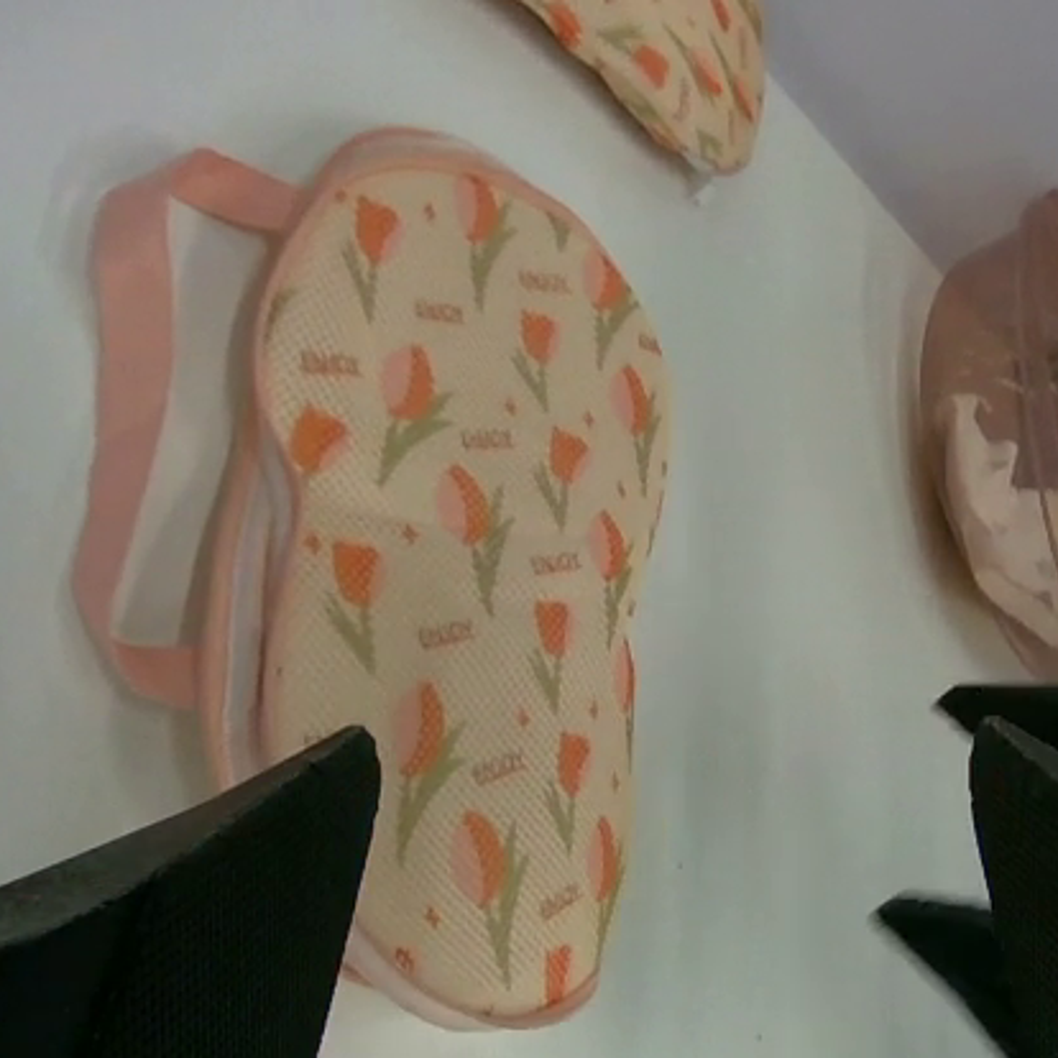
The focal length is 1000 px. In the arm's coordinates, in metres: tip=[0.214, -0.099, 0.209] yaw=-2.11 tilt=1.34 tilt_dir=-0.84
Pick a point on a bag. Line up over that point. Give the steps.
Bag: at (433, 543)
Spot straight below the gripper: (99, 836)
Offset right in the image ≈ 0.074 m
Offset up in the image ≈ 0.099 m
Image right, in the arm's axes = (cos(yaw), sin(yaw)) = (cos(-2.11), sin(-2.11)) = (-0.513, -0.858)
Image up, in the arm's axes = (-sin(yaw), cos(yaw)) = (0.858, -0.513)
Move = offset right * image right + offset up * image up = 0.074 * (-0.513, -0.858) + 0.099 * (0.858, -0.513) = (0.047, -0.114) m
Goal = tip + move = (0.214, -0.099) + (0.047, -0.114) = (0.261, -0.213) m
Distance to move = sqrt(0.047^2 + (-0.114)^2) = 0.123 m
Lined up already (within 0.02 m)? 0.123 >= 0.02, so no
